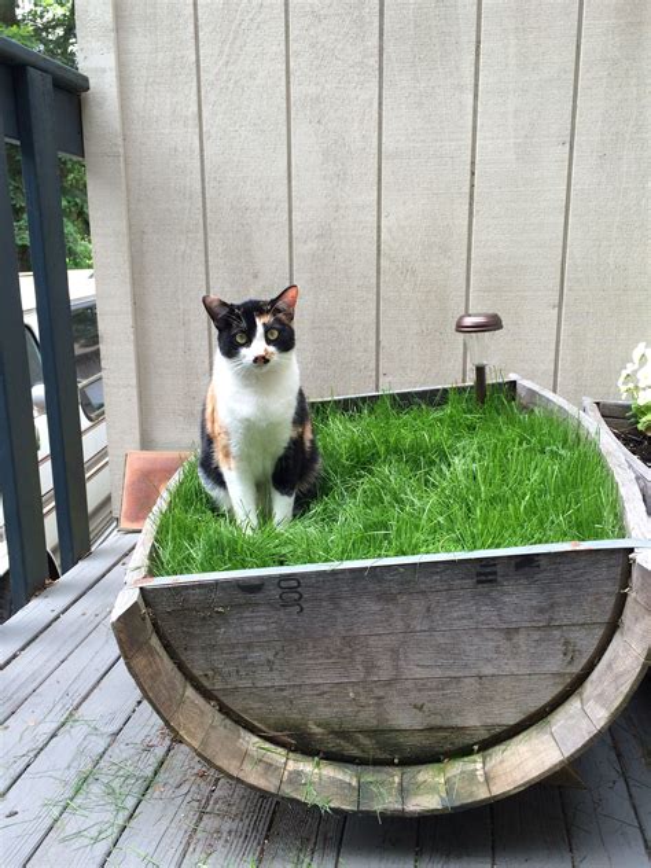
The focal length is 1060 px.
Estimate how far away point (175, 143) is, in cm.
199.9
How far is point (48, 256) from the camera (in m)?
1.845
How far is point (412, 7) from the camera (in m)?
1.892
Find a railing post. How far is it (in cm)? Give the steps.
Pixel: (51, 306)
Edges: (30, 67), (76, 562)
Apparent size = √((76 - 30)² + (562 - 67)²) = 497 px
Physical size ≈ 88.0 cm
Depth = focal length × physical size / apparent size = 1060 × 88.0 / 497 = 187.7 cm
